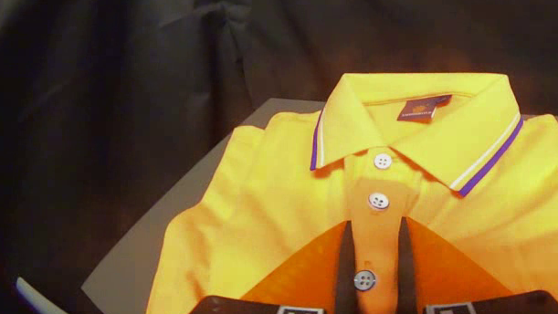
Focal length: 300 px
Compute the depth of the point at (x=152, y=201) in camera coordinates. (Unit: cm) Number only.
Answer: 77.9
How much greater is the camera distance to the point at (x=218, y=117) than to the point at (x=281, y=5)? (Unit: cm) Number only.
Answer: 14.1
For this image, determine the depth of the point at (x=342, y=4). (Unit: cm) Number only.
Answer: 59.8
Give me the depth of the point at (x=285, y=64). (Unit: cm) Number only.
Answer: 81.3
Determine the distance from the point at (x=191, y=57) to the point at (x=291, y=1). (Unit: cm) Number only.
Answer: 30.4
